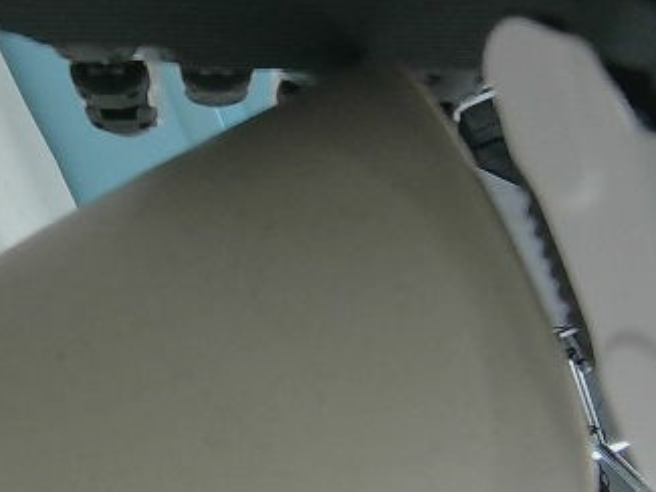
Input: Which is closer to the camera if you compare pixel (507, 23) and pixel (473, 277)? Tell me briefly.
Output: In the comparison between pixel (507, 23) and pixel (473, 277), the closer to the camera is pixel (507, 23).
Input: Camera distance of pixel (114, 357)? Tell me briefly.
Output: Pixel (114, 357) appears at a camera distance of 109 mm.
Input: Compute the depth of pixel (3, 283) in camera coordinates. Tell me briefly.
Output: The camera is separated from pixel (3, 283) by 122 mm.
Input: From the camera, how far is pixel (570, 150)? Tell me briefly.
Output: From the viewpoint of this photo, pixel (570, 150) is 82 mm away.
